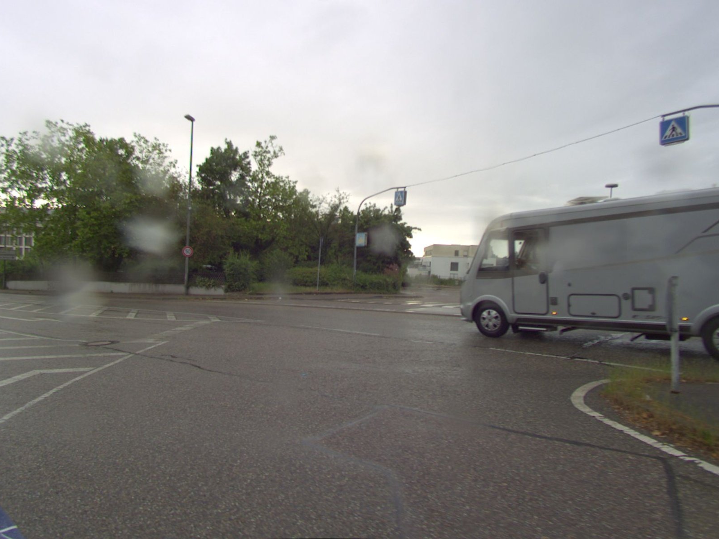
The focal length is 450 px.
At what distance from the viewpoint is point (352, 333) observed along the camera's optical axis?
10409mm

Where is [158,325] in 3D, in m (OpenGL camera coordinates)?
(-5.60, -1.52, -12.12)

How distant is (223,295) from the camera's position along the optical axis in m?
24.8

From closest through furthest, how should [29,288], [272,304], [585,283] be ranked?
1. [585,283]
2. [272,304]
3. [29,288]

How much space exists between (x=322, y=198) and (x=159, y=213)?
36.0 feet

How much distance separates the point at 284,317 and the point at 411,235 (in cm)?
2175

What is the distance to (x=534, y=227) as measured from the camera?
9088 millimetres

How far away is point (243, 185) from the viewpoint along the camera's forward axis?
3098 cm

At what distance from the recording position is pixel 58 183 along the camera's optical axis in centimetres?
3693

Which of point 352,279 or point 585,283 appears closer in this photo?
point 585,283

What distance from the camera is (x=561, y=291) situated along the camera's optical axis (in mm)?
8731

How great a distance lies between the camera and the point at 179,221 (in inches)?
1128

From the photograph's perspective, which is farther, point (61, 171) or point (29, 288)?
point (29, 288)

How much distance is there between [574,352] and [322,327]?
569cm

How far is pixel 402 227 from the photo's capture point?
34100 millimetres

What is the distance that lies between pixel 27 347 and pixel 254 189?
25299 mm

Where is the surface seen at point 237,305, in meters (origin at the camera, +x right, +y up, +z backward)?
(-5.40, -1.56, -19.53)

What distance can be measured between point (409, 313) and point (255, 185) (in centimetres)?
2218

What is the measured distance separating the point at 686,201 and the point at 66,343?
38.8 ft

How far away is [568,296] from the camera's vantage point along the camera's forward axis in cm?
864

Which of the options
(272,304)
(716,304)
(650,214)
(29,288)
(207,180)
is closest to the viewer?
(716,304)

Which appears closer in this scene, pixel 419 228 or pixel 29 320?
pixel 29 320

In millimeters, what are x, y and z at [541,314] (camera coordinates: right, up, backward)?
(3490, -845, -8949)
